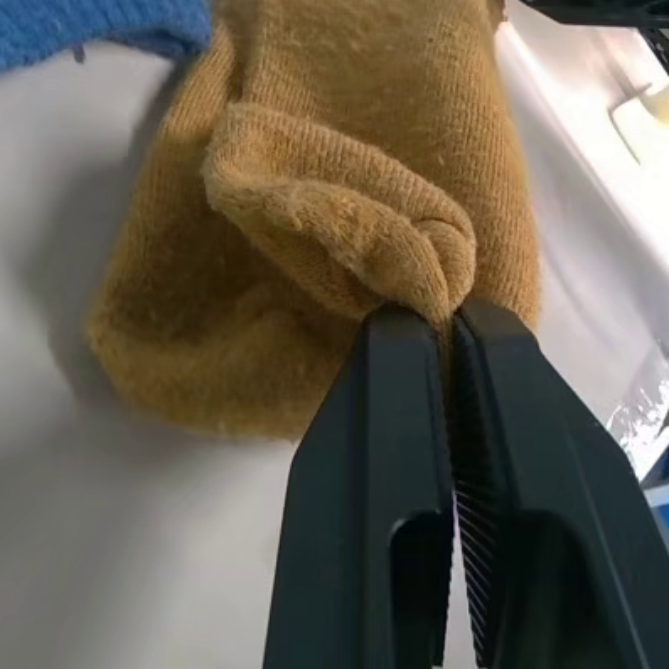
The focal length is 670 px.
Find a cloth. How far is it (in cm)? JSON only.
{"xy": [334, 172], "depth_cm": 10.8}
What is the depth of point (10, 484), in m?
0.10
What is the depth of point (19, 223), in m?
0.12
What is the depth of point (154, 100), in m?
0.15
